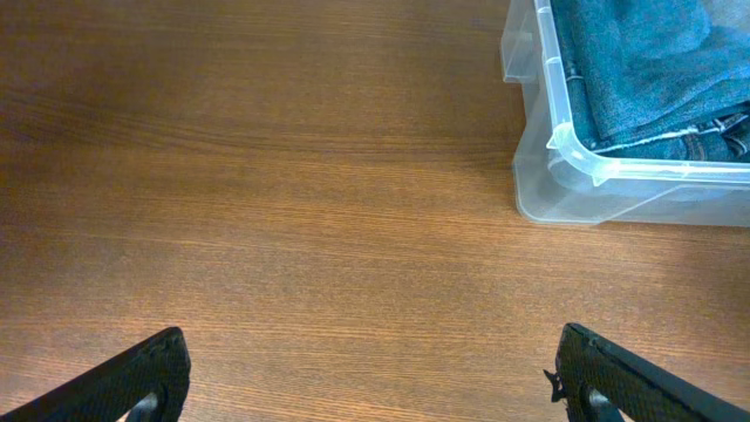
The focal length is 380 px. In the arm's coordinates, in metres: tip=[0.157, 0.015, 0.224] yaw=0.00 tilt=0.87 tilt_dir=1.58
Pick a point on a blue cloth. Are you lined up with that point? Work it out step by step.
Blue cloth: at (658, 65)
Where the gripper would land, going straight down: (376, 369)
Error right in the picture ~ 0.211 m
Error up in the picture ~ 0.211 m
Picture right, in the arm's axes = (cos(yaw), sin(yaw)) = (cos(0.00), sin(0.00)) = (1.000, 0.000)
Picture up, in the arm's axes = (-sin(yaw), cos(yaw)) = (0.000, 1.000)
Move = error right * picture right + error up * picture up = 0.211 * (1.000, 0.000) + 0.211 * (0.000, 1.000) = (0.211, 0.211) m
Goal = tip + move = (0.157, 0.015) + (0.211, 0.211) = (0.368, 0.226) m
Length of the move = sqrt(0.211**2 + 0.211**2) = 0.298 m
Lined up (within 0.02 m)? 0.298 >= 0.02, so no
